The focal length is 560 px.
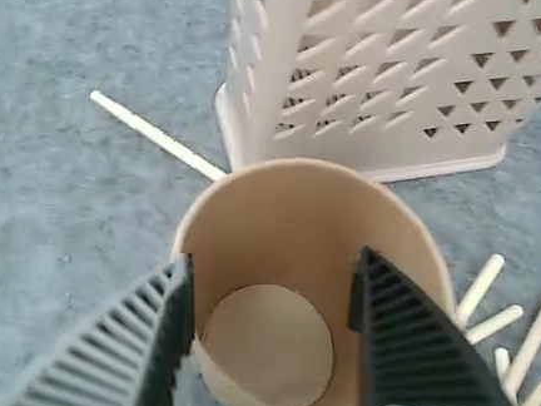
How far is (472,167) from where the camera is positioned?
0.869ft

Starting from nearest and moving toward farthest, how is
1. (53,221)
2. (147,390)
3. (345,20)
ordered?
(147,390)
(345,20)
(53,221)

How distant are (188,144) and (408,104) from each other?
0.329 ft

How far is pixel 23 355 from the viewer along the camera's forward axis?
0.683 ft

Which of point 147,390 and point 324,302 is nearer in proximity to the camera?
point 147,390

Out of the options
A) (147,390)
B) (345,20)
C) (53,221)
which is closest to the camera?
(147,390)

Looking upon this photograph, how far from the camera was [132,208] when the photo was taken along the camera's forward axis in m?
0.24

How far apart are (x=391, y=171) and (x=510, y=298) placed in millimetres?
73

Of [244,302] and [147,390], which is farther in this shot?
[244,302]

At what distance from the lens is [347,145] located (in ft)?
0.80

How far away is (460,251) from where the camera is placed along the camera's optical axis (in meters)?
0.24

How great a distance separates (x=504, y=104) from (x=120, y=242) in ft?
0.56

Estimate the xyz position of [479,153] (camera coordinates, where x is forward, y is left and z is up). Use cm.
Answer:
(26.6, -9.7, 2.3)

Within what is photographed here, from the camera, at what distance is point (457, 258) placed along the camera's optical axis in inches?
9.59

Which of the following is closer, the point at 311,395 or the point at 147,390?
the point at 147,390

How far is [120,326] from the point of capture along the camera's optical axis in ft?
0.33

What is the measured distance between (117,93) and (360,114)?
119 millimetres

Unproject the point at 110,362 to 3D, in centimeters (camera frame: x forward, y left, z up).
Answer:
(9.1, 2.6, -2.6)

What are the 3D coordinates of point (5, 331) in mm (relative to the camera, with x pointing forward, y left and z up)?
(211, 98, -48)

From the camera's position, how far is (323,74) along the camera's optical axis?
0.652 ft

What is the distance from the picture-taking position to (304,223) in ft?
0.61

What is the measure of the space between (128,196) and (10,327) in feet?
0.22
